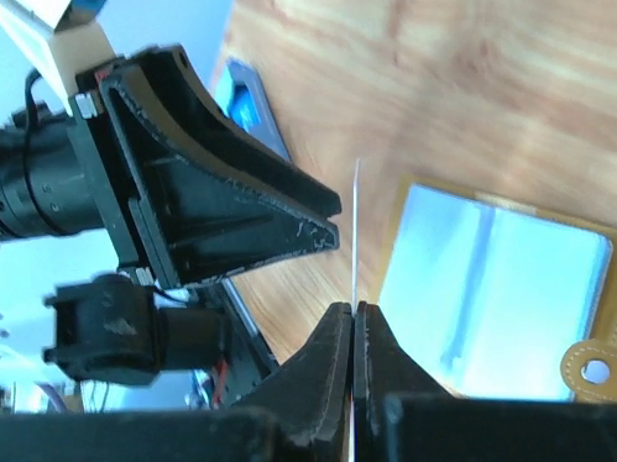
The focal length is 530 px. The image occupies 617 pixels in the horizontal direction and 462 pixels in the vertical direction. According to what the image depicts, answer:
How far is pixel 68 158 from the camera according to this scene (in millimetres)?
243

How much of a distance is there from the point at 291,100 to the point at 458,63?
19.9cm

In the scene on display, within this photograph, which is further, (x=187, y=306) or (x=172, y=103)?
(x=187, y=306)

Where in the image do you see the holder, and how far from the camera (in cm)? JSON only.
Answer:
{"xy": [501, 294], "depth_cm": 24.5}

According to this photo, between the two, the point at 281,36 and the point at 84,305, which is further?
the point at 281,36

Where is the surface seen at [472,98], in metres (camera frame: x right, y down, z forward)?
(0.091, -0.073, 0.290)

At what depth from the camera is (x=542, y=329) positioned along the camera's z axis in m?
0.22

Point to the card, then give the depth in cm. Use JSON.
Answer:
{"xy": [356, 226], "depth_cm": 37.0}

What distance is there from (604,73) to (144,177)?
0.668 feet

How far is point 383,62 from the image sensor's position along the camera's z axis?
1.196ft

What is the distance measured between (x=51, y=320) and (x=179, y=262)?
0.817 feet

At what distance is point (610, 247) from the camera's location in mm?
200

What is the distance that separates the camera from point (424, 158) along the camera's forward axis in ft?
1.04

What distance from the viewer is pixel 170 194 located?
0.796ft

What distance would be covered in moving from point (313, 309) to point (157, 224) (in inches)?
7.64

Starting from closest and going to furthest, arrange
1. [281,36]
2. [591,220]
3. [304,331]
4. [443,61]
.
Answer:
[591,220]
[443,61]
[304,331]
[281,36]

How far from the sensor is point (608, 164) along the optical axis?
0.714 ft

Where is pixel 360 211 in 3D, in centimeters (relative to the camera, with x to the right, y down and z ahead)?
(3.7, -1.3, 36.8)

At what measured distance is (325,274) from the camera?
397mm
